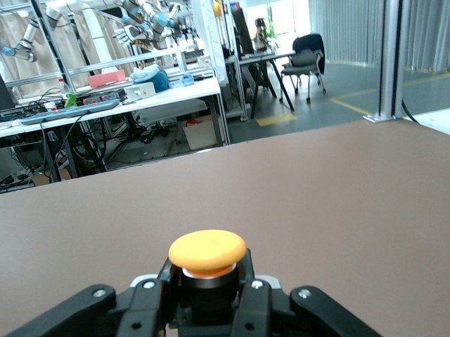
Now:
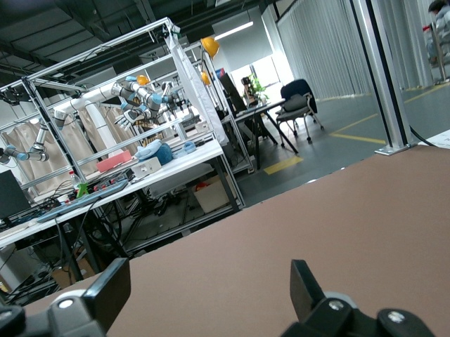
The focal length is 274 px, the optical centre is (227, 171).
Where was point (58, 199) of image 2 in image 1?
[45, 105]
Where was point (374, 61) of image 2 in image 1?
[389, 24]
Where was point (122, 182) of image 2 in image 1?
[113, 101]
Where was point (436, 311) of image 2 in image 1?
[364, 242]
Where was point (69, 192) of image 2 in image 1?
[56, 100]
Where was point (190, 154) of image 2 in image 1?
[187, 87]
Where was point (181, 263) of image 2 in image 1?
[162, 179]
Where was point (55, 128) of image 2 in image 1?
[48, 27]
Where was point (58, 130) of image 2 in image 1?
[50, 30]
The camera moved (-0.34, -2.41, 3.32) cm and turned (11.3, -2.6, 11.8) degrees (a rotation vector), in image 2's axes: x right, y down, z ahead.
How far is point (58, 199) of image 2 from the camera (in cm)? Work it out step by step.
Match in image 1: (45, 105)
Lens distortion: small
With the camera's turn undone = (45, 105) rotated by (-11.3, 2.6, -11.8) degrees = (61, 196)
Parallax in x = 61 − 58 = 3 px, too small to triangulate
Depth by eye ≈ 203.1 cm
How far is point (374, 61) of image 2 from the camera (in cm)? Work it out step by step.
Match in image 1: (389, 24)
Lens distortion: small
With the camera's turn undone = (389, 24) rotated by (-11.3, 2.6, -11.8) degrees = (364, 57)
Parallax in x = 364 − 374 = -10 px
Pixels from centre = 364 − 227 = 137 px
Depth = (focal length × move right − pixels from centre × move ahead) / parallax = (274 × (-0.34) − 137 × 3.32) / (-10) = (-93.16 − 454.84) / (-10) = -548 / (-10) = 54.8 cm
